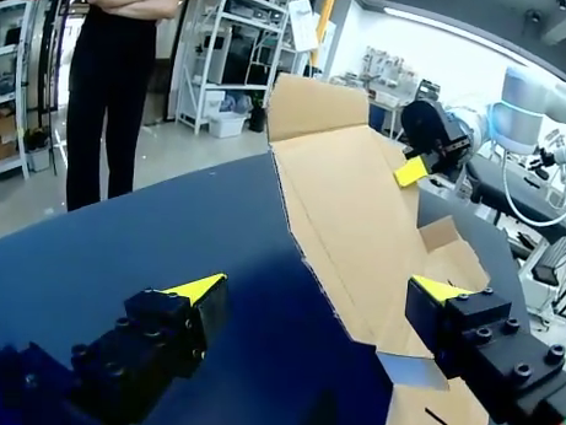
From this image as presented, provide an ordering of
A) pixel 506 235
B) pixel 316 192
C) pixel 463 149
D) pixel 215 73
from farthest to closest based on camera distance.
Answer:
pixel 215 73, pixel 506 235, pixel 463 149, pixel 316 192

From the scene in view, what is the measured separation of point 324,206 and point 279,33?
376.6cm

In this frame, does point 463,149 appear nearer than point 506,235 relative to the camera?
Yes

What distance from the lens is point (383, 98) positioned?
3.88 m

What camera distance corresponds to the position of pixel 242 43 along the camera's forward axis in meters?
2.67

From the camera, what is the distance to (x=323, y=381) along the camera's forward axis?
0.670ft

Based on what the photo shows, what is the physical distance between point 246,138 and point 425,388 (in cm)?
315.3

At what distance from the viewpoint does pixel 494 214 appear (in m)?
1.04

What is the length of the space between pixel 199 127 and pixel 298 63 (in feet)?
6.16

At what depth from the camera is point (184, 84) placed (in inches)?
110.23

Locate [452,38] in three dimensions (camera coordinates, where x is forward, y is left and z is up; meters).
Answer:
(3.065, -2.910, 3.043)

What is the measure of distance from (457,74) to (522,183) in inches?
125.60

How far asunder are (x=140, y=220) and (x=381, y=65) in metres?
5.01

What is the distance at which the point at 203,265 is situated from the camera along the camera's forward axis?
0.30 m

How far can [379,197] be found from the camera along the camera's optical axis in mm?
242

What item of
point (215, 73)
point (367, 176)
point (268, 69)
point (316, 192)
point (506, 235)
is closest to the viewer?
point (316, 192)

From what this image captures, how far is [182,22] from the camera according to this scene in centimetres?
235.5

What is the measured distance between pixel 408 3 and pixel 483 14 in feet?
4.52

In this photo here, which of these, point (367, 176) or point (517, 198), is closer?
point (367, 176)

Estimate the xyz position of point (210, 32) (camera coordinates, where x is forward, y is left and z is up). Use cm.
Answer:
(245.5, 94.5, 207.9)

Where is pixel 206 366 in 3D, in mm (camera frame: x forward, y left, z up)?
(198, 73, -140)

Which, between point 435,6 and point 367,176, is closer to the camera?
point 367,176

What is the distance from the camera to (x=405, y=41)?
3.60 m
